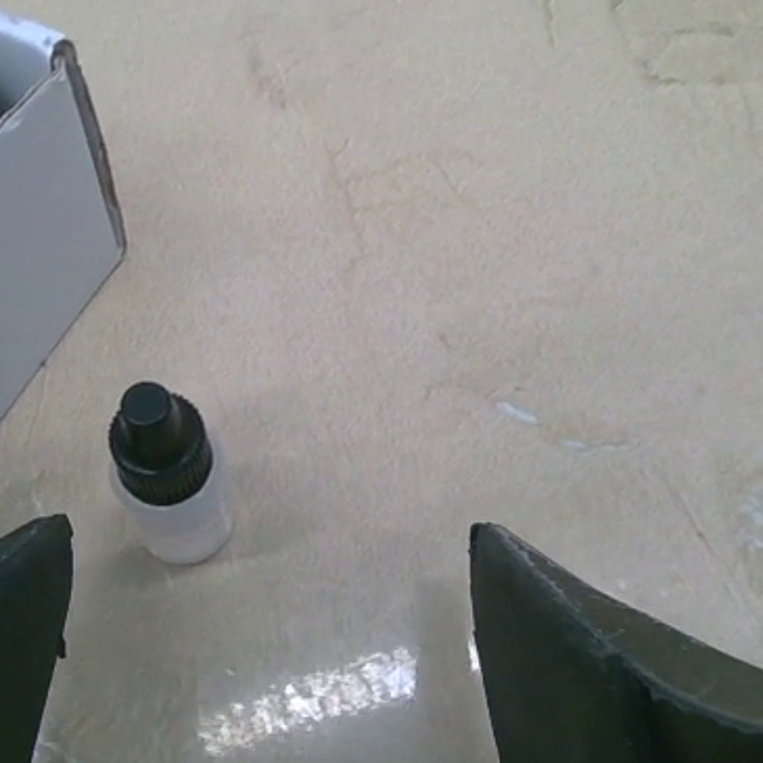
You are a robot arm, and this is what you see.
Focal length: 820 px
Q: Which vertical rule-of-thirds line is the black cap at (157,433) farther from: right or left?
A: right
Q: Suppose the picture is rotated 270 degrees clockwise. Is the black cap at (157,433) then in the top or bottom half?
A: bottom
